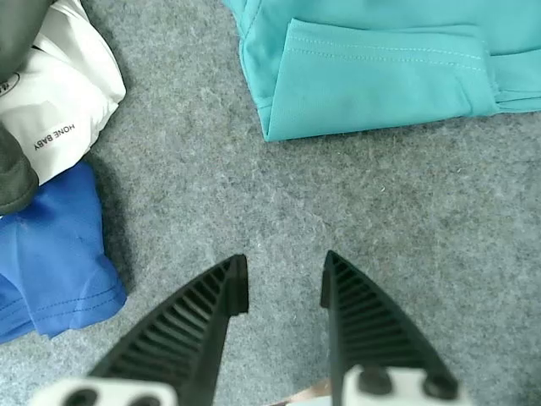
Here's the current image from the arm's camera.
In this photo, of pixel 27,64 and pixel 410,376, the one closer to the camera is pixel 410,376.
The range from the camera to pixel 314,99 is 0.228 meters.
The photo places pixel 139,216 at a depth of 0.256 meters.
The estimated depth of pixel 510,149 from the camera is 0.238 meters.
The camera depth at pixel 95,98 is 0.231 meters.
